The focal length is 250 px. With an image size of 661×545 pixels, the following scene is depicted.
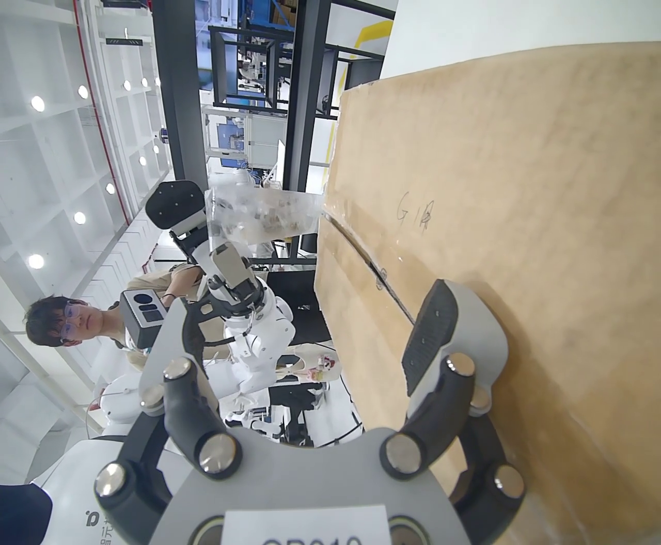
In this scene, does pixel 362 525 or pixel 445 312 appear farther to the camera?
pixel 445 312

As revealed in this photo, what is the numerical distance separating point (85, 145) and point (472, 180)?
19.083 ft

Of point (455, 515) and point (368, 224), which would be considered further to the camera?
point (368, 224)

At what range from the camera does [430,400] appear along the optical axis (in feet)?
0.224

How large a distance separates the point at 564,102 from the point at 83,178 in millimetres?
5751

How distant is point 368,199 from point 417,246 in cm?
7.4

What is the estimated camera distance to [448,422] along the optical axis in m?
0.064

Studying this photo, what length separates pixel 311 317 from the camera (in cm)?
111.1

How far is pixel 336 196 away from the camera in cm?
26.2

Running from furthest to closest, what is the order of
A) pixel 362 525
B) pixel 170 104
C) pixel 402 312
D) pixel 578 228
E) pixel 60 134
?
pixel 60 134, pixel 170 104, pixel 402 312, pixel 578 228, pixel 362 525

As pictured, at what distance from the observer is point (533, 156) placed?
0.258 feet

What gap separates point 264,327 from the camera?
0.364 m

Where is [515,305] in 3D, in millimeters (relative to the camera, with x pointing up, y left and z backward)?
(-13, -69, -88)

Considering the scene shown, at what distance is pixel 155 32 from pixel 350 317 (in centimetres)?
70.3

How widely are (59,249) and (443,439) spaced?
5376 millimetres

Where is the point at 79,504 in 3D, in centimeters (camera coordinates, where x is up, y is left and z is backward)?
(-34.3, 36.0, -32.4)

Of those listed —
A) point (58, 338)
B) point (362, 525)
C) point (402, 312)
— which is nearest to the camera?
point (362, 525)

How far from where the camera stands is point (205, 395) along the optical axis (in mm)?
73

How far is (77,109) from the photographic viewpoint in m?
3.553

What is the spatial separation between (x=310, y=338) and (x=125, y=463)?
103.4 cm

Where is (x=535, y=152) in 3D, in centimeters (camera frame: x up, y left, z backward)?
(3.9, -7.0, -7.8)

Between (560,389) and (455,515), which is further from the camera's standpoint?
(560,389)

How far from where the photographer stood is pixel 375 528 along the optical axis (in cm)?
4.4
